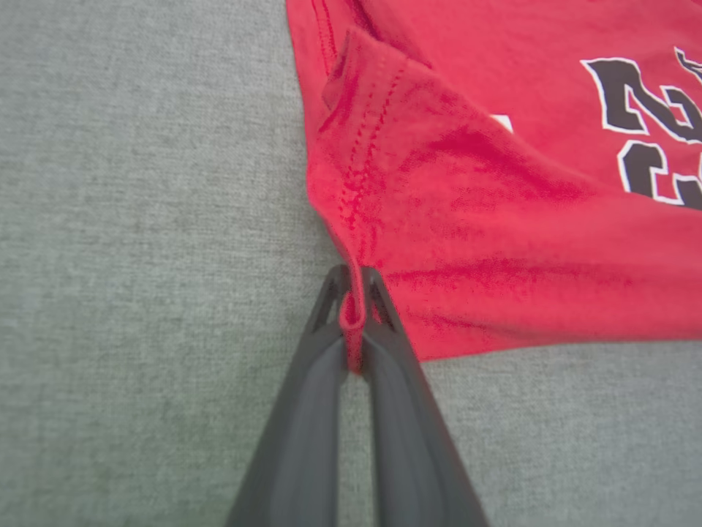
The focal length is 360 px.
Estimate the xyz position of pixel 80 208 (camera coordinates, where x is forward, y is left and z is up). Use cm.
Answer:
(10.5, 8.0, 1.6)

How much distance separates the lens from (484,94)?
148mm

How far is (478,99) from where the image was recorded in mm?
146

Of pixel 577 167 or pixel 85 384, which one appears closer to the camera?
pixel 85 384

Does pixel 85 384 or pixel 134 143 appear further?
pixel 134 143

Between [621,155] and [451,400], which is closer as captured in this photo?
[451,400]

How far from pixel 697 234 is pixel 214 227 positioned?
19.4 cm

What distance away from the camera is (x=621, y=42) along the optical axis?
184 mm

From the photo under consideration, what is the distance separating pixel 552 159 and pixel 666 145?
7.3 cm

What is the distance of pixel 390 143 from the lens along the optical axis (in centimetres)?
11.8

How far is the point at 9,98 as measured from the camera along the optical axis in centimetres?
11.1

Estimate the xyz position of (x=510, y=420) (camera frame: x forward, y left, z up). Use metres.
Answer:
(0.114, -0.052, -0.051)

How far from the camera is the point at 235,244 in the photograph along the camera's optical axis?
11.1cm

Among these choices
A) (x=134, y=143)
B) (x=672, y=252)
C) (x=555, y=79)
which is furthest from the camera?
(x=555, y=79)

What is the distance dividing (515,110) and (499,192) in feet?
0.153

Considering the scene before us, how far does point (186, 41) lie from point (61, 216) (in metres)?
0.077

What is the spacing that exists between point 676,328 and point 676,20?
0.690ft

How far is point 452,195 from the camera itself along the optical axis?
12.4 cm

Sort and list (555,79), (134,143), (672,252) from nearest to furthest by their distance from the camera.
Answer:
1. (134,143)
2. (672,252)
3. (555,79)

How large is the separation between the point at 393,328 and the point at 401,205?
0.052 meters

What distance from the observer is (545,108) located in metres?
0.152

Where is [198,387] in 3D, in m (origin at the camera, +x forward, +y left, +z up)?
(0.098, 0.042, -0.034)

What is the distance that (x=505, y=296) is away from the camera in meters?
0.122
